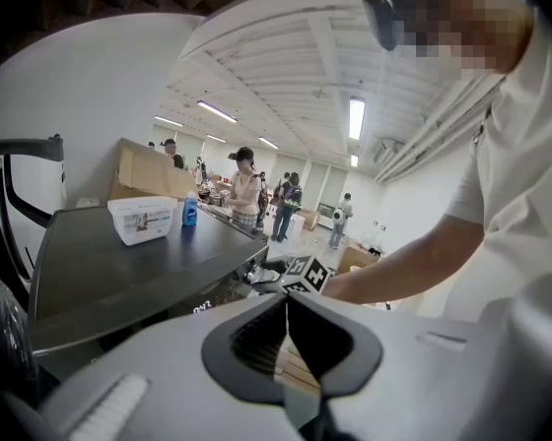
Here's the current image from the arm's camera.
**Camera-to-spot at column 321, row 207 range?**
4.54 m

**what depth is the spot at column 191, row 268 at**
0.29 m

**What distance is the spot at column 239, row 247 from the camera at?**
0.43 m

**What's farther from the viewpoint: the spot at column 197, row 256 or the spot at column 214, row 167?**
the spot at column 214, row 167

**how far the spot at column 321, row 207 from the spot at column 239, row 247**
4.41 m

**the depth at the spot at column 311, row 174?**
4.50 m

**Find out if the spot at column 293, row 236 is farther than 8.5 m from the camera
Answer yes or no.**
no

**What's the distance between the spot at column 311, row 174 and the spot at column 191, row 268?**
4.68 m

